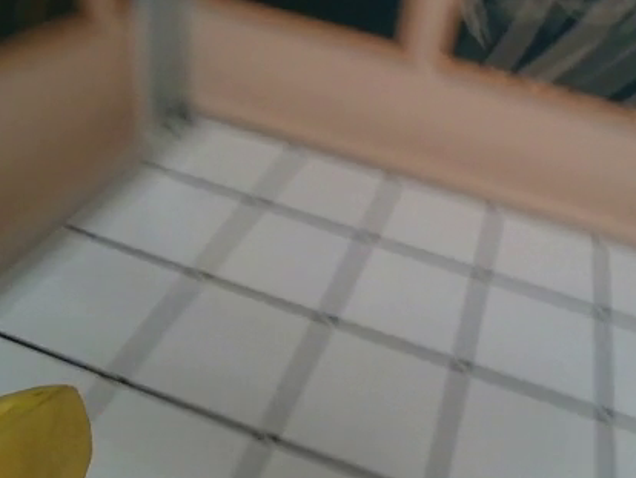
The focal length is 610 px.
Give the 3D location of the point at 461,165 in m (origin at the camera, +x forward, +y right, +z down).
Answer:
(0.595, 0.144, -0.074)

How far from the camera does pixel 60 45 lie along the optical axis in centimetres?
51.1

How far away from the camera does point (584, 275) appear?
500 millimetres

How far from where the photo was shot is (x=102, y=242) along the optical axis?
47.2 centimetres

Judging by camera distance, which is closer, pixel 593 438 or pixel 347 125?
pixel 593 438

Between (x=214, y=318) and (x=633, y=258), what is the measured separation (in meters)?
0.37

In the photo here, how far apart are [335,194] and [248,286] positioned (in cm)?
14.1

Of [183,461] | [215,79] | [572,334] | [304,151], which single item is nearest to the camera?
[183,461]

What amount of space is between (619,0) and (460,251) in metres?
0.24

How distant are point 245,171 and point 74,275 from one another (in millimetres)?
181

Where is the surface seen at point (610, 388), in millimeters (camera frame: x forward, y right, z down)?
(412, 204, 104)

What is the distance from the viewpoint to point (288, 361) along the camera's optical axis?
1.324 feet

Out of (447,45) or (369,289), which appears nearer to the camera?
(369,289)

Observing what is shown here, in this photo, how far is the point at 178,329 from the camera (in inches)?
16.33

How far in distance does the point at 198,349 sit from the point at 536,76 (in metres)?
0.36

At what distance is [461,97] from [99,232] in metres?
0.34

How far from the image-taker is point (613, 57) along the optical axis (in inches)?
19.17

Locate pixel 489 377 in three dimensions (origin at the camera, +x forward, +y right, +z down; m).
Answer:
(0.409, 0.116, 0.094)

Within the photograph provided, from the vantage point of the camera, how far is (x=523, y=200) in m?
0.58

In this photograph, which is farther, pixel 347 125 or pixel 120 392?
pixel 347 125

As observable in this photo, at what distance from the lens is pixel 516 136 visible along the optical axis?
1.825 ft

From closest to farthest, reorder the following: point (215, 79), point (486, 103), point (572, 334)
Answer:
point (572, 334)
point (486, 103)
point (215, 79)

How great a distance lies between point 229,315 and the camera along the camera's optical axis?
0.43 metres
